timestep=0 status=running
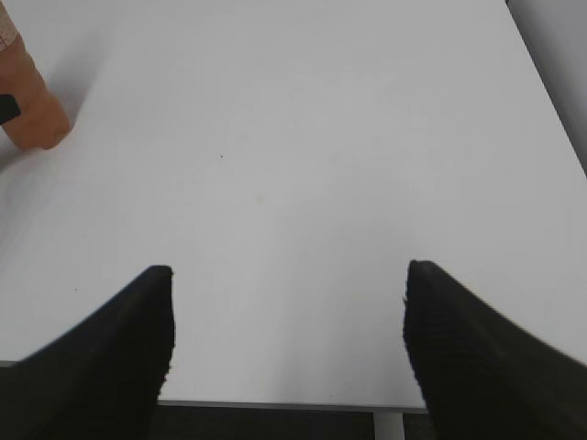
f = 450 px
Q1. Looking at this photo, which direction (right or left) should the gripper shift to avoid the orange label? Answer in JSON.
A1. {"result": "right"}

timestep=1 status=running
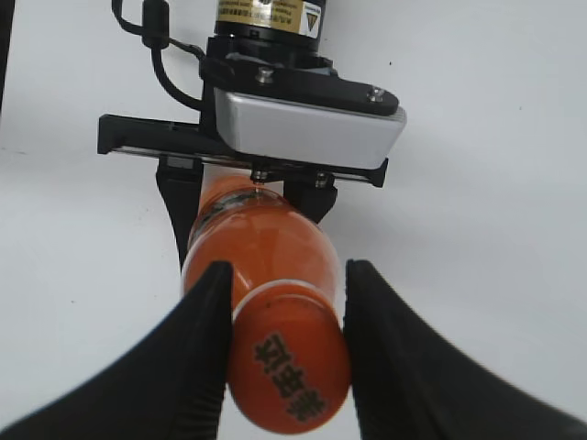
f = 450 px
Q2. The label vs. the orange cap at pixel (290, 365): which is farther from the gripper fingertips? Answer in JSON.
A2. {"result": "label"}

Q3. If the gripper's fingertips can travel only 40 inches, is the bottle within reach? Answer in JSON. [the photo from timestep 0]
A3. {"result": true}

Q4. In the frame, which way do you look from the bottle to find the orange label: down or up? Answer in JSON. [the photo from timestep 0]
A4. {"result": "up"}

